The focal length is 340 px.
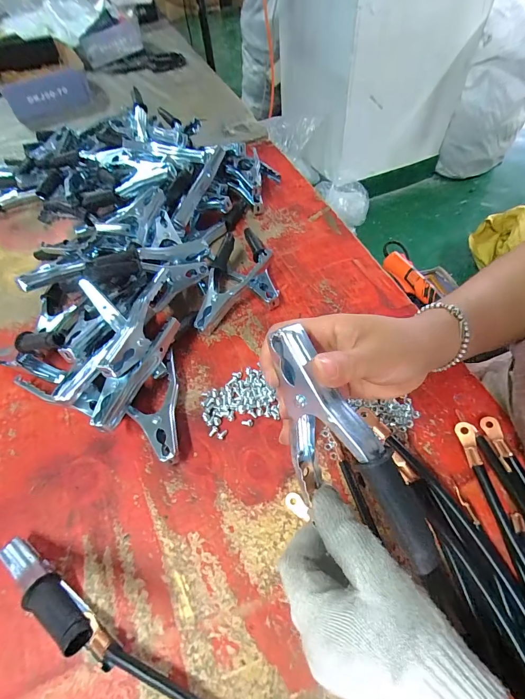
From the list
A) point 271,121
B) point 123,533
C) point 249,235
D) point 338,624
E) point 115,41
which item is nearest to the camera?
point 338,624

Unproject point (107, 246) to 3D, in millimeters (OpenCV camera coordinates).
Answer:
(-213, -141, 460)

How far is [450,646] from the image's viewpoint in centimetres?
17.3

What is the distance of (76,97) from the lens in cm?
87.8

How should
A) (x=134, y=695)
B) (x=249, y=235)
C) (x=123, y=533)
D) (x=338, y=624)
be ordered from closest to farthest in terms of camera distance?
(x=338, y=624), (x=134, y=695), (x=123, y=533), (x=249, y=235)

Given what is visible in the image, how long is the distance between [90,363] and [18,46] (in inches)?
45.43

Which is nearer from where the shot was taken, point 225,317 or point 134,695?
point 134,695

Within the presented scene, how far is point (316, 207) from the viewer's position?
0.565m

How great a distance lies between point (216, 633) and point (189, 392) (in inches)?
8.64

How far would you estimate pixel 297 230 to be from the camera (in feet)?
1.746

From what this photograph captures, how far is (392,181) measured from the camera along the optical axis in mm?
1914

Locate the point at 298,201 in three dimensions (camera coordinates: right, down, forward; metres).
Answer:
(0.061, -0.255, 0.577)

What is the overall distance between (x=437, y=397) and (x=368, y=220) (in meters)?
1.704

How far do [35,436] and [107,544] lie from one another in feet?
0.503

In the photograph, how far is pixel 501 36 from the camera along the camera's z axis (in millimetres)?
1382

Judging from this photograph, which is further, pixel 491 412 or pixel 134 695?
pixel 491 412

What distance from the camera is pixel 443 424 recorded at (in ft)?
1.136

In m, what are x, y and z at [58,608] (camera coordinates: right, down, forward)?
(-0.137, 0.174, 0.225)

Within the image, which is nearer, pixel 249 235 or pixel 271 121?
pixel 249 235

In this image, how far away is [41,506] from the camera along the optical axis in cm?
33.0

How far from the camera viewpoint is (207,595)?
0.283m

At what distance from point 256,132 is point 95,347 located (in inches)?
24.55

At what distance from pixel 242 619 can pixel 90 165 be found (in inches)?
25.09
